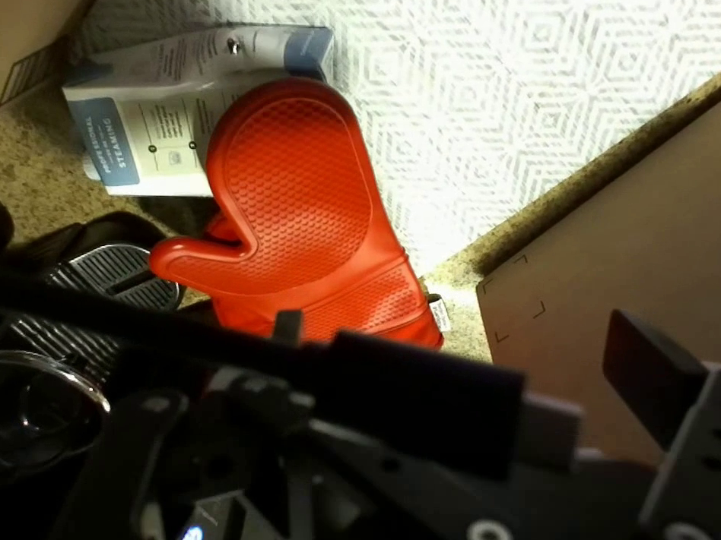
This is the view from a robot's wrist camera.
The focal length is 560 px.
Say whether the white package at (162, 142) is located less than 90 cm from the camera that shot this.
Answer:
yes
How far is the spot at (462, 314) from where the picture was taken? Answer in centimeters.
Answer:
approx. 58.2 cm
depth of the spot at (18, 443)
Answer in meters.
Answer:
approx. 0.392 m
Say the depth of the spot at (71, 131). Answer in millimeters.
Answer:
approx. 480 mm
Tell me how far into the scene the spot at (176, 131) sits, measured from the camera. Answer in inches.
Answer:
approx. 16.4 in
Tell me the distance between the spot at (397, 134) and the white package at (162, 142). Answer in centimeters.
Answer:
approx. 18.6 cm
